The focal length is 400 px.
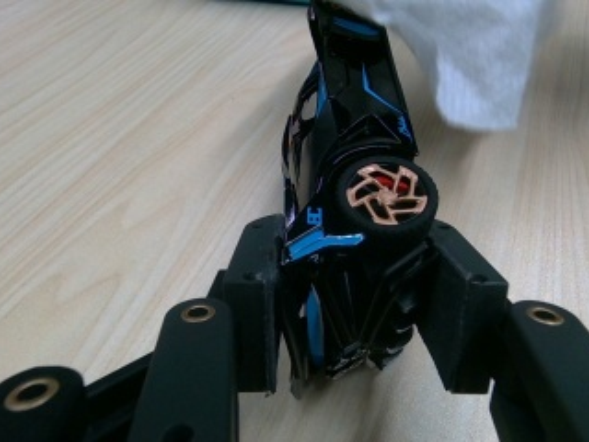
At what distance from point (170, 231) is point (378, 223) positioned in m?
0.112

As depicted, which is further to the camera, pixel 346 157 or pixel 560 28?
pixel 560 28

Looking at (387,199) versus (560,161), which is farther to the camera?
(560,161)

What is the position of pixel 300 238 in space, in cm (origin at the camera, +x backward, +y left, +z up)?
(-8.3, -0.1, -0.4)

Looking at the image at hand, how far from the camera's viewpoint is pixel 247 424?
0.386 ft

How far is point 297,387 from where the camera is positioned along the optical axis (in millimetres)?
116

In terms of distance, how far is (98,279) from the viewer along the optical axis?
0.153 m

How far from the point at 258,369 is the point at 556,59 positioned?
0.247 m

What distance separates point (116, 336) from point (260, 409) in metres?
0.056

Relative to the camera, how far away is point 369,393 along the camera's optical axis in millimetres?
120

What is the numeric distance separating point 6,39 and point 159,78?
0.132 meters

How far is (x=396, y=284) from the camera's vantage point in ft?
0.259

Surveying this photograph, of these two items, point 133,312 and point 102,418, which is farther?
point 133,312

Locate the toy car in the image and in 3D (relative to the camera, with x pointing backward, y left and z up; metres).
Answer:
[354, 175], at (-0.081, -0.012, 0.009)

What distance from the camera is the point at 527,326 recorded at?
0.064 m

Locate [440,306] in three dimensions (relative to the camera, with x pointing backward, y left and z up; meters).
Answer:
(-0.078, -0.029, -0.017)

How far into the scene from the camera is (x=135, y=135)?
20.6 centimetres

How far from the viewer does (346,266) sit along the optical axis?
3.14 inches
